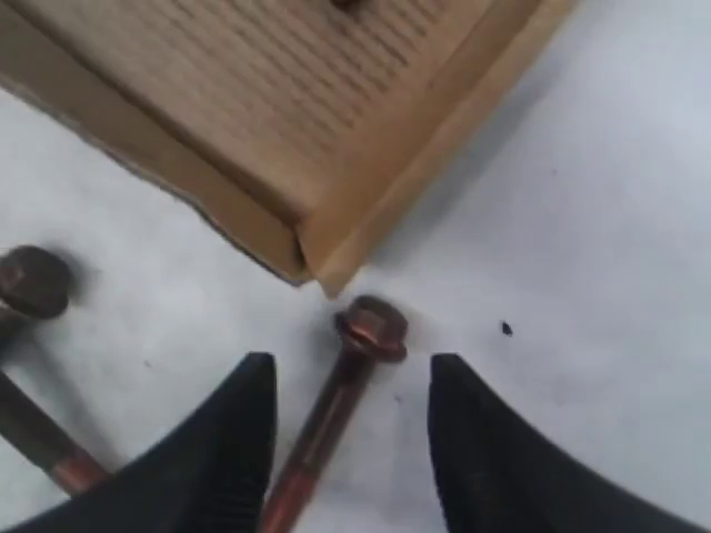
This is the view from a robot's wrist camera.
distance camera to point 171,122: 14.1 centimeters.
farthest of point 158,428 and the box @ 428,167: Point 158,428.
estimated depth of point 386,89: 14.3 centimeters.
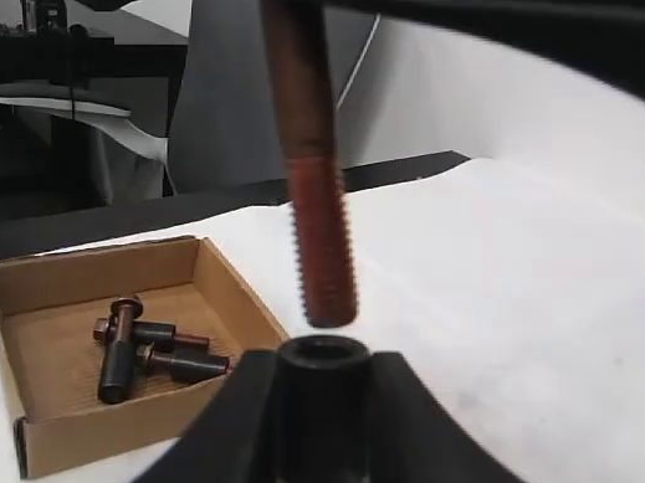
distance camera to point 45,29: 119.3 centimeters.
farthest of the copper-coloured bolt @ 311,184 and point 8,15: Point 8,15.
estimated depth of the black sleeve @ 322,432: 10.5 centimeters.
